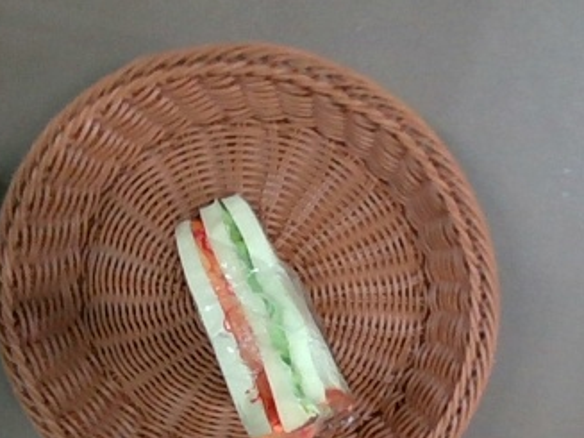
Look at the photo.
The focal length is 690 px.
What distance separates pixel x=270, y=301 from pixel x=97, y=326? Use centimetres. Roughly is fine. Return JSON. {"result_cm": 14}
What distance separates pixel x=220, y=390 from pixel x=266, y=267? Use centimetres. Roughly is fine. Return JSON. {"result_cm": 11}
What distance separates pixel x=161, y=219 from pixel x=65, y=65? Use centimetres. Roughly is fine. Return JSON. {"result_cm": 11}
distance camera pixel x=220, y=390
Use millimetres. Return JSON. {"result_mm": 439}
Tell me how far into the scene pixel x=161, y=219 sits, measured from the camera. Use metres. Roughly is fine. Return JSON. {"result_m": 0.43}
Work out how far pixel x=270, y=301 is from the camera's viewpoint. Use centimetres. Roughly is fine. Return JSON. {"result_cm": 36}
